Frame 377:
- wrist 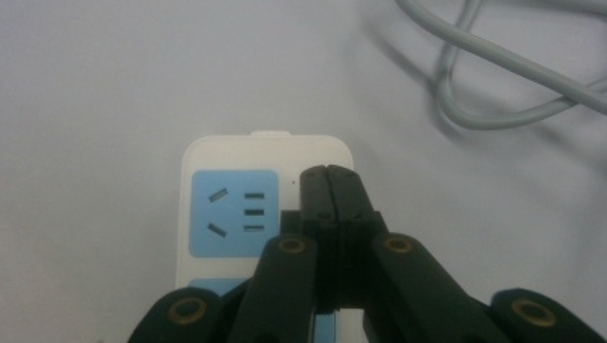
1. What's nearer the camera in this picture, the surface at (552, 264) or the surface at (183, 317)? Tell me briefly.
The surface at (183, 317), I think.
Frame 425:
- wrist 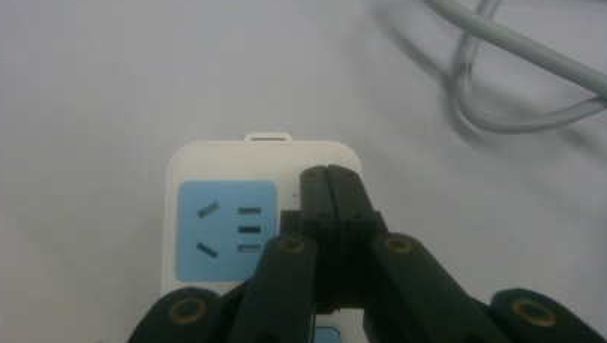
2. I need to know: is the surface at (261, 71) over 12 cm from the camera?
yep
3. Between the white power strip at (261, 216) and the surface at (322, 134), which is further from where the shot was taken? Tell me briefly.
The surface at (322, 134), I'd say.
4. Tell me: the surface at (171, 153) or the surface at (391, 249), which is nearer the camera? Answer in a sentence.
Pretty sure it's the surface at (391, 249).
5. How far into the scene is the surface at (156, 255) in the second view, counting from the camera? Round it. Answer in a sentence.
It's 14 cm away.
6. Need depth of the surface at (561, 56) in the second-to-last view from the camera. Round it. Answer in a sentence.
That's 19 cm.
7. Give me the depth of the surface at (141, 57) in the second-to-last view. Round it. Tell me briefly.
Roughly 17 cm.
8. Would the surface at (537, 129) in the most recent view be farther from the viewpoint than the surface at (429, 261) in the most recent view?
yep
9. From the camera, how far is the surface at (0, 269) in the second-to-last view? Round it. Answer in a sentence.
The depth is 15 cm.
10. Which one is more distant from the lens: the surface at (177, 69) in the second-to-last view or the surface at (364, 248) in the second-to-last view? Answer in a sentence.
The surface at (177, 69) in the second-to-last view is farther.
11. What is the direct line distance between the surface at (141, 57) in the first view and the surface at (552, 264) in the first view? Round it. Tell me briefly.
About 24 cm, straight-line.
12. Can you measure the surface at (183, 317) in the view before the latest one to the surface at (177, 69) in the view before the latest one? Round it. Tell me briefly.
Estimated: 15 cm.
